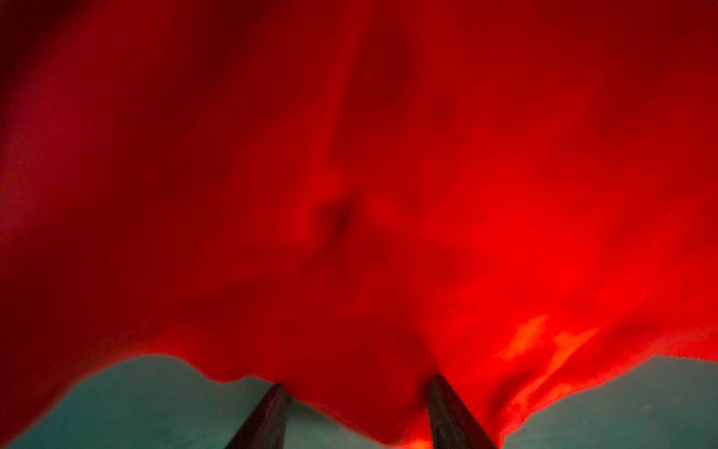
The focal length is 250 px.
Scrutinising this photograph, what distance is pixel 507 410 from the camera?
0.324 ft

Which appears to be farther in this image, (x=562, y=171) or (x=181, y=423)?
(x=181, y=423)

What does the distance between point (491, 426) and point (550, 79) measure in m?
0.12

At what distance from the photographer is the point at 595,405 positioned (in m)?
0.10

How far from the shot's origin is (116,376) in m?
0.09

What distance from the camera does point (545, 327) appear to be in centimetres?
9.1

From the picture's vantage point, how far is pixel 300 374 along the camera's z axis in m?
0.10

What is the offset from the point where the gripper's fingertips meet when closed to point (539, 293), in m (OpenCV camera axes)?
(0.065, -0.030, -0.006)

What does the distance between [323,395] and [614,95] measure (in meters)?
0.13

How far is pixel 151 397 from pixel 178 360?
0.02 m

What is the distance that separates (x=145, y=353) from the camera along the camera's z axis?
93 mm

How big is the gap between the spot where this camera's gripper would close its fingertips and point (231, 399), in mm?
48

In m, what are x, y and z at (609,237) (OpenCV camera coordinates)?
(0.081, 0.002, 0.080)

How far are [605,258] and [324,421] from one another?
0.373 feet

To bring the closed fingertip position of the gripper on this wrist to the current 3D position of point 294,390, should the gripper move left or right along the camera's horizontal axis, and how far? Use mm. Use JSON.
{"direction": "left", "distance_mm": 23}

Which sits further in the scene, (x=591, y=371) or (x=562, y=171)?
(x=591, y=371)

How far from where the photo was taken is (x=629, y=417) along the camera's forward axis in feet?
0.33

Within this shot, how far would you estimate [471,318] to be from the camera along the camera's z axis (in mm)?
91

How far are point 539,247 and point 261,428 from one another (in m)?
0.10

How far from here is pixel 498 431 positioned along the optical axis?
101mm

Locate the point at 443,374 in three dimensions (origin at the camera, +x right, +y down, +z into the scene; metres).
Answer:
(0.033, 0.051, 0.096)

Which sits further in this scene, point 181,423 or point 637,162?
point 181,423

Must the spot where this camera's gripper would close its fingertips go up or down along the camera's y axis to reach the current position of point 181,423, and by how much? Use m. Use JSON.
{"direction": "down", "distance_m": 0.018}

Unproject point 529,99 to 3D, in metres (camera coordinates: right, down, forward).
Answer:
(0.049, -0.035, 0.070)
